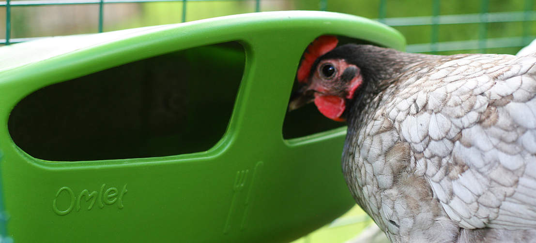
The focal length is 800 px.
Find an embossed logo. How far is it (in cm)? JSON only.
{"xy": [87, 198], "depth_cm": 53.6}
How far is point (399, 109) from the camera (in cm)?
57.5
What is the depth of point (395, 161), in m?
0.568
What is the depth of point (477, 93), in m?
0.538
